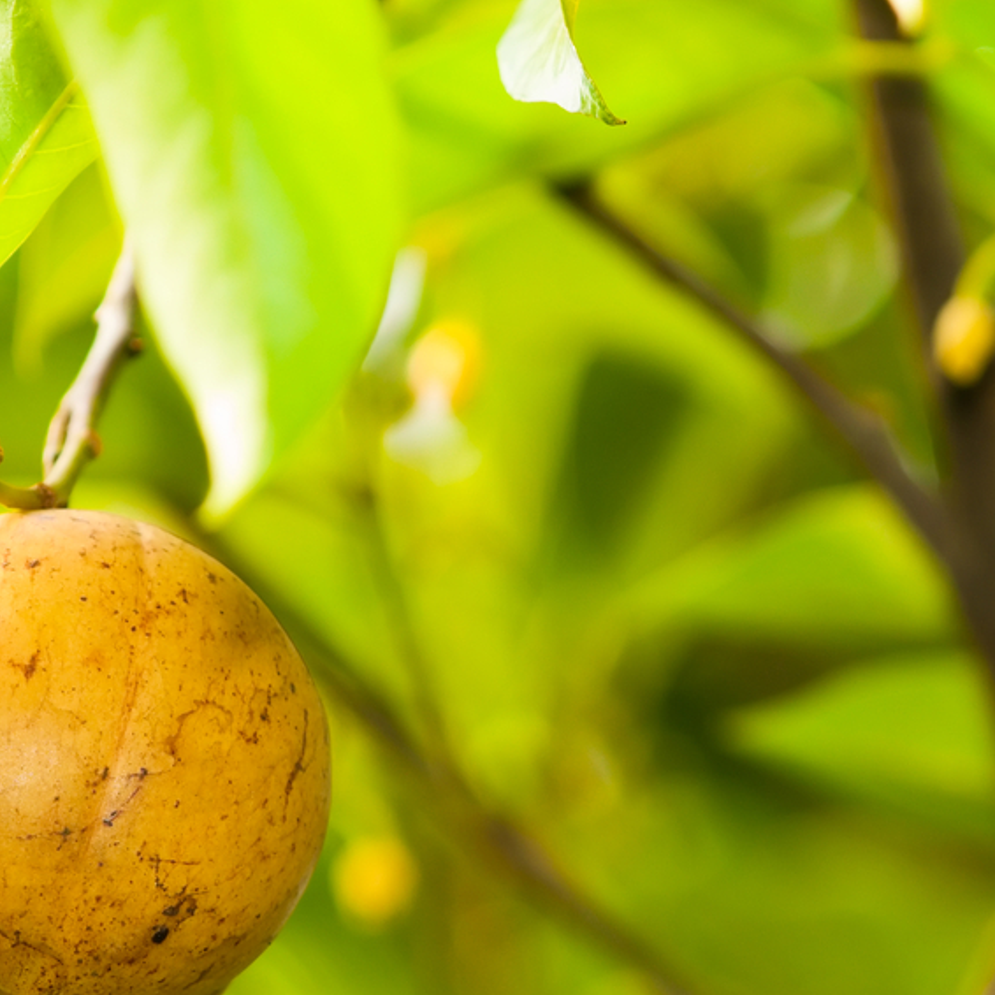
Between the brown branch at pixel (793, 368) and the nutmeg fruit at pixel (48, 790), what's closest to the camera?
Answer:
the nutmeg fruit
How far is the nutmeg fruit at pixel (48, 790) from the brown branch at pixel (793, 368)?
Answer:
about 16.7cm
